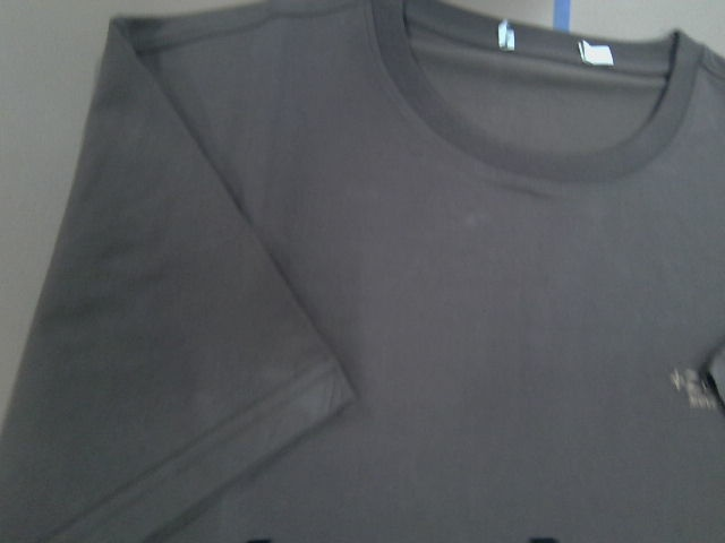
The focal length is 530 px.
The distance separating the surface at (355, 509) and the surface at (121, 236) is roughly 16 cm.
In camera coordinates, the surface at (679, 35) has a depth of 31 cm.
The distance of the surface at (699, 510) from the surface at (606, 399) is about 7 cm.
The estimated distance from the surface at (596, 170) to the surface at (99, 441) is 28 cm.
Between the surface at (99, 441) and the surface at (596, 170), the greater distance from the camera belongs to the surface at (596, 170).
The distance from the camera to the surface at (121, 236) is 24 cm.
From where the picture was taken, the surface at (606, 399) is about 26 cm away.
